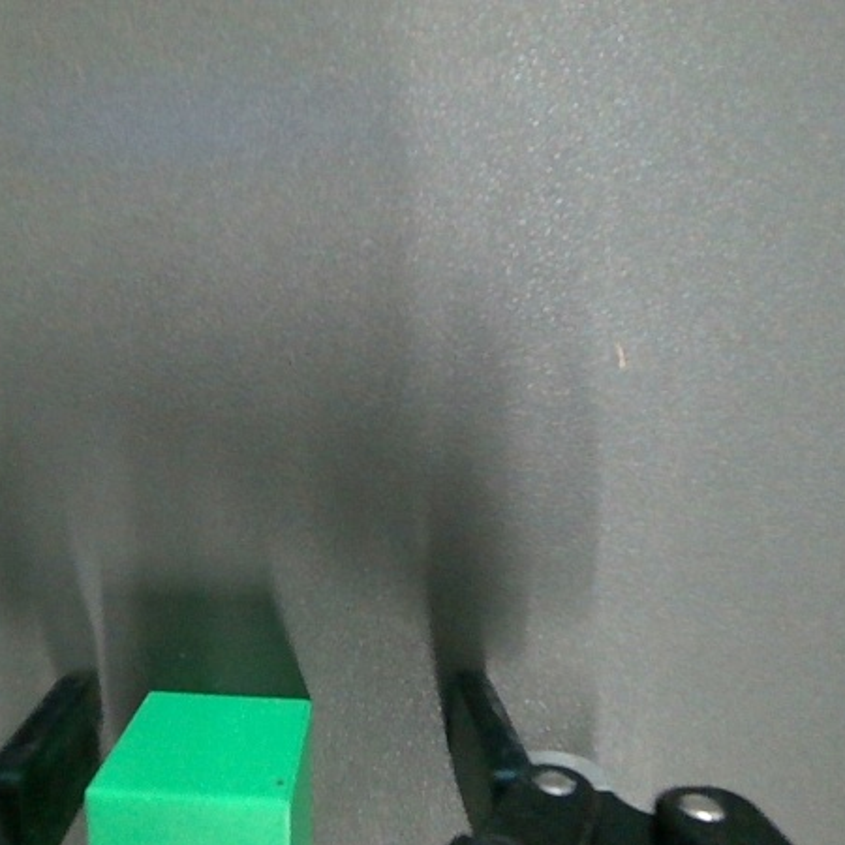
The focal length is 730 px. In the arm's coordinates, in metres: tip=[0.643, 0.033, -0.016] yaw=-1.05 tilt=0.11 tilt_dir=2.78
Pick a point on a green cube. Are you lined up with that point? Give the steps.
Green cube: pixel (205, 798)
Where the gripper would land: (273, 733)
Gap right in the image ≈ -0.004 m
Gap up in the image ≈ 0.013 m (measured in the arm's xy plane; from this camera angle, the point appears below the landing spot)
Image right, in the arm's axes = (cos(yaw), sin(yaw)) = (cos(-1.05), sin(-1.05)) = (0.498, -0.867)
Image up, in the arm's axes = (-sin(yaw), cos(yaw)) = (0.867, 0.498)
Move = gap right × image right + gap up × image up = -0.004 × (0.498, -0.867) + 0.013 × (0.867, 0.498) = (0.009, 0.010) m
New position = tip + move = (0.643, 0.033) + (0.009, 0.010) = (0.652, 0.043) m
Distance to move = √(0.009² + 0.010²) = 0.013 m
Lined up (within 0.02 m)? 0.013 < 0.02, so yes
